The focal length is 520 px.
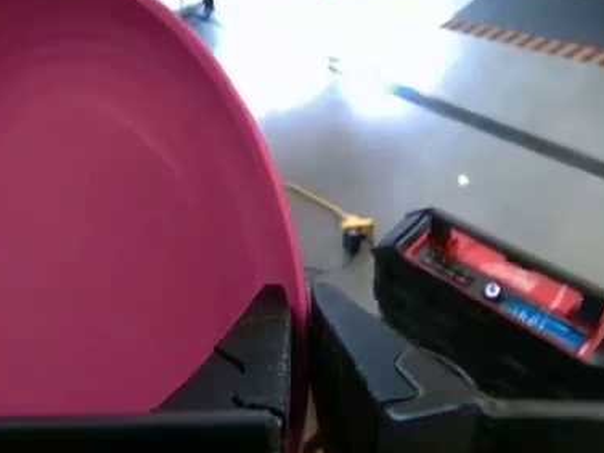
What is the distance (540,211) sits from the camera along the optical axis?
1.668 metres

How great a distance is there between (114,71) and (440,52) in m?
2.464

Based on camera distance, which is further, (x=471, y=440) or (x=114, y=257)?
(x=114, y=257)

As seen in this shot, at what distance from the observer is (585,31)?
2.296 metres

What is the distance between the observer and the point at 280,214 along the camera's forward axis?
3.97 inches

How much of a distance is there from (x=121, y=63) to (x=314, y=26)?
112.17 inches

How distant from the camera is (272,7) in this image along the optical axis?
3044 millimetres

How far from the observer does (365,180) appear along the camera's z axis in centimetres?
191.2

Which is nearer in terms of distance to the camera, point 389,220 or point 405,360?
point 405,360

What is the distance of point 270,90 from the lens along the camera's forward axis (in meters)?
2.448

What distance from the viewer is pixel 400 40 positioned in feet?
8.271

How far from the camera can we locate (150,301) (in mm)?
143

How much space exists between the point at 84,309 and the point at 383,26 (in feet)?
9.003

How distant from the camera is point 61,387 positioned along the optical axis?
0.149m

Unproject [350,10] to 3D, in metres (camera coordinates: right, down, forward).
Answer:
(0.258, -1.167, 2.834)

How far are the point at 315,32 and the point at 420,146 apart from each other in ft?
3.618

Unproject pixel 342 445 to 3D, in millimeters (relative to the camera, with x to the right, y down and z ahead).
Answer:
(6, 32, 78)

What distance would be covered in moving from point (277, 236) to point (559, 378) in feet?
3.406

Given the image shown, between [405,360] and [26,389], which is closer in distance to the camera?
[405,360]

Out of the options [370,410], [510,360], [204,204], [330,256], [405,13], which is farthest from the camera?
[405,13]

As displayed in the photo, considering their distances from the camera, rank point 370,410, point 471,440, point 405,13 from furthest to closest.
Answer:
point 405,13 → point 370,410 → point 471,440

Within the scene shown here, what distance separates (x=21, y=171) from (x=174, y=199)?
5.7 centimetres

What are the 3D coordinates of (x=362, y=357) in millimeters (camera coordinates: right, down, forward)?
(8, 18, 74)
